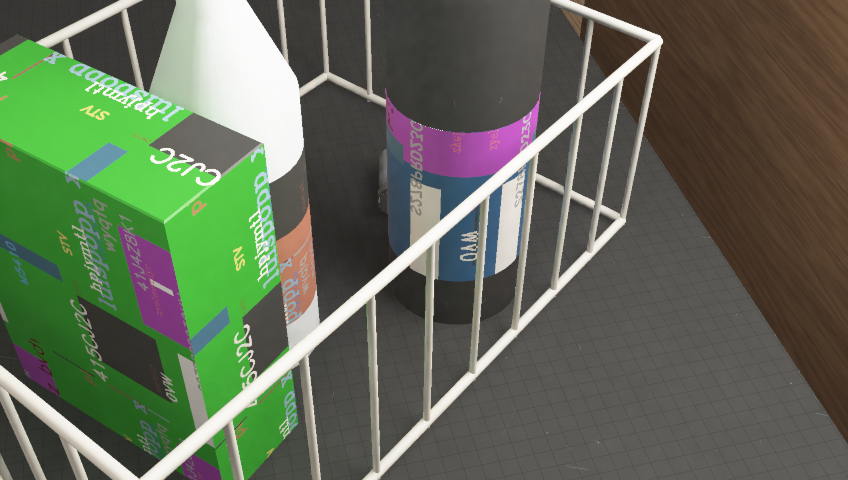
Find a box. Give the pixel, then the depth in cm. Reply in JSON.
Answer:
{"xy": [139, 260], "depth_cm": 43.8}

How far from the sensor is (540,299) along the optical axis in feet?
2.148

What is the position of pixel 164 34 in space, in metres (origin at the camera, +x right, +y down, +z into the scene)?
(-0.230, -0.182, 0.892)

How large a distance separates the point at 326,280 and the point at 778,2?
505 millimetres

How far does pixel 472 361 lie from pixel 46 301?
9.54 inches

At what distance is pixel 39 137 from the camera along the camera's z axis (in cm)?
44.6

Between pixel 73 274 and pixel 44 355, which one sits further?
pixel 44 355

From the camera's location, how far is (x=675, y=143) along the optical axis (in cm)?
114.8

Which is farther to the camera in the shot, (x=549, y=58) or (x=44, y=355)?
(x=549, y=58)

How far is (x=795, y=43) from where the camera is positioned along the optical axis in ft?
2.902

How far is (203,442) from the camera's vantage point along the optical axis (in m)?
0.398

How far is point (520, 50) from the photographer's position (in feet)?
1.692

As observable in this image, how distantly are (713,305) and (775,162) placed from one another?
338mm

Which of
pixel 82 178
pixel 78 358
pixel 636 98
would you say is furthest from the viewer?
pixel 636 98

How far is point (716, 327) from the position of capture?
2.129 ft

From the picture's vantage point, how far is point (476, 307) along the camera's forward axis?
569mm

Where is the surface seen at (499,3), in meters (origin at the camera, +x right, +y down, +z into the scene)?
(0.037, -0.115, 0.489)

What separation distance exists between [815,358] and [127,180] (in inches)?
28.27
